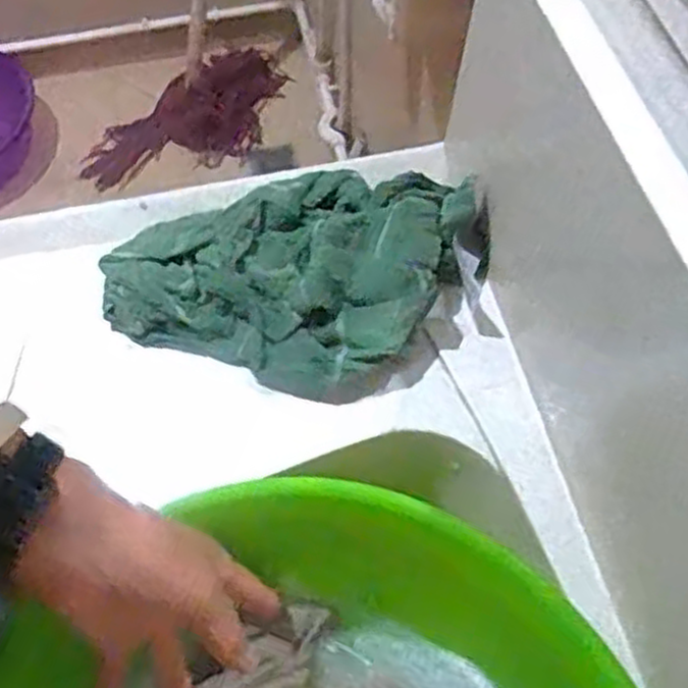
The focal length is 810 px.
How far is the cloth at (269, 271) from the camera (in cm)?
53.2
